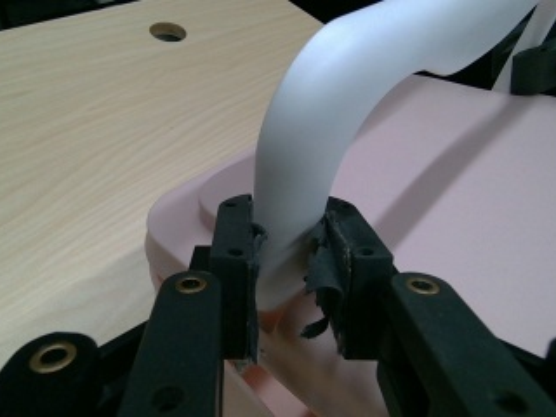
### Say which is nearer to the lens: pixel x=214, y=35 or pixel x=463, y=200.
The nearer one is pixel x=463, y=200.

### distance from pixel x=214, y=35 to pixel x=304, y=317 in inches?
20.3 inches

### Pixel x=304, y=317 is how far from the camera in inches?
Roughly 4.0 inches from the viewpoint.

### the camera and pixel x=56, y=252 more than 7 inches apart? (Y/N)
Y

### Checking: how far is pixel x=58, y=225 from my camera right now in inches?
Roughly 11.7 inches from the viewpoint.

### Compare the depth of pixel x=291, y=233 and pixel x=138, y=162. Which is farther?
pixel x=138, y=162

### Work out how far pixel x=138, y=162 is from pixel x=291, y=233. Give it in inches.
roughly 11.9 inches

